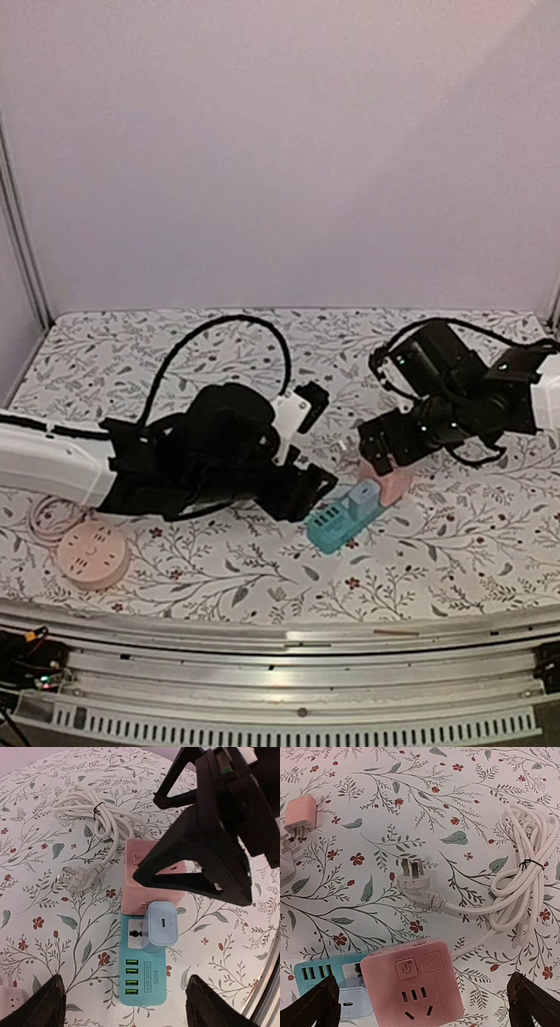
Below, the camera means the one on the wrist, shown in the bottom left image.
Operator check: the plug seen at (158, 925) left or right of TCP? right
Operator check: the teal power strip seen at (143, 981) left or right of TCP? right
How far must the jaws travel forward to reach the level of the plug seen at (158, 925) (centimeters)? 7.8 centimeters
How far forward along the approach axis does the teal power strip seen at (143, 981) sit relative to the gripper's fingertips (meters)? 0.065 meters
